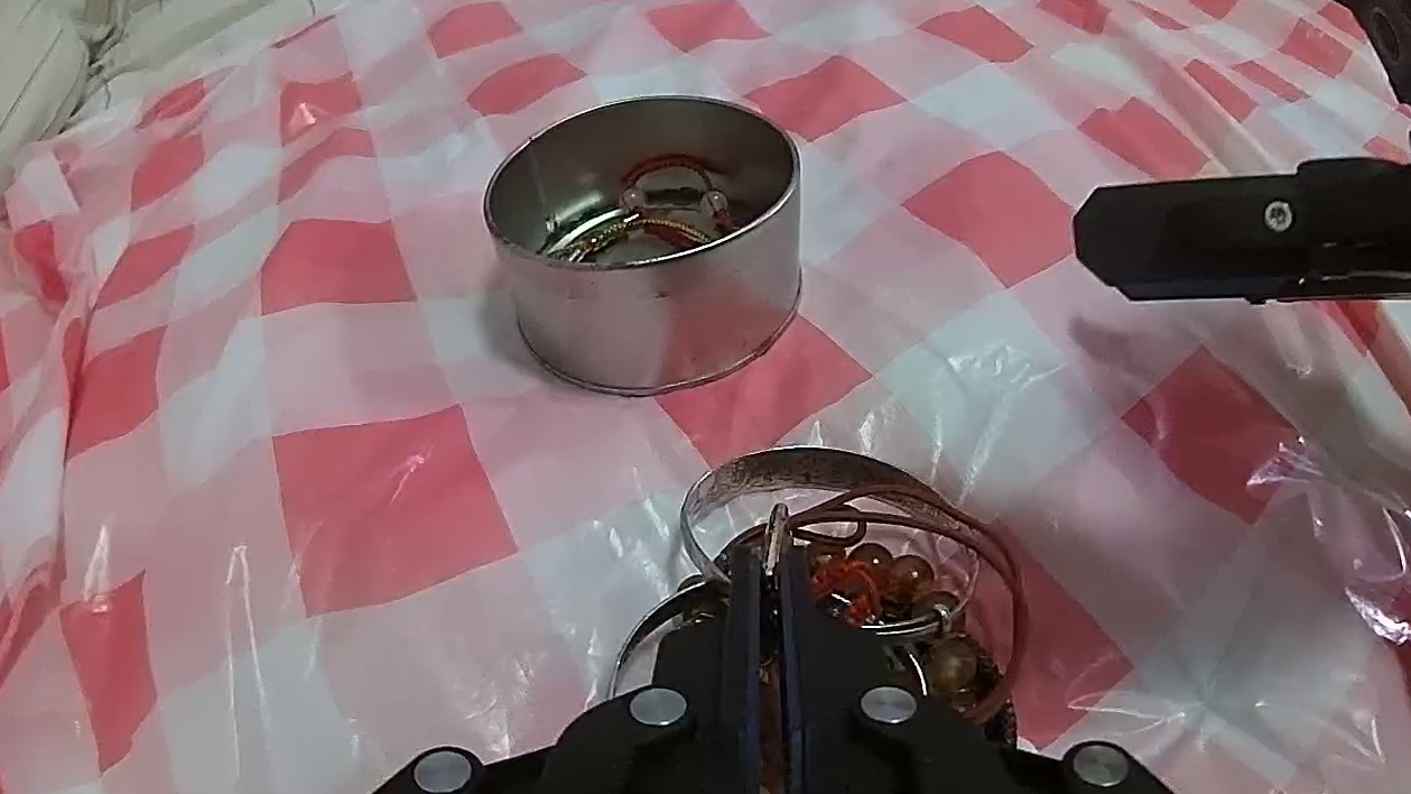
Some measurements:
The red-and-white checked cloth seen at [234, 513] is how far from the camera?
14.0 cm
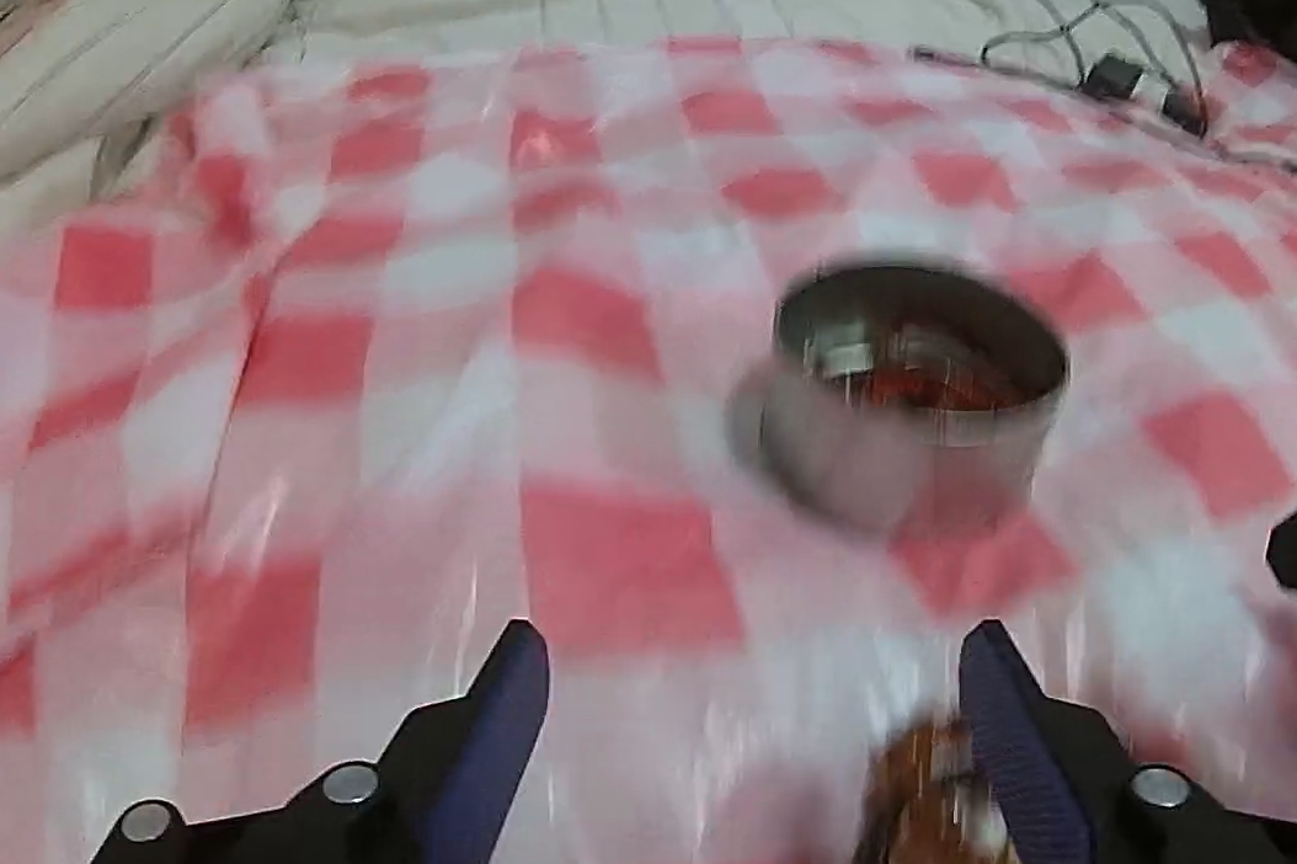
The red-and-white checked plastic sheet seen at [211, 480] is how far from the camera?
18.9 cm
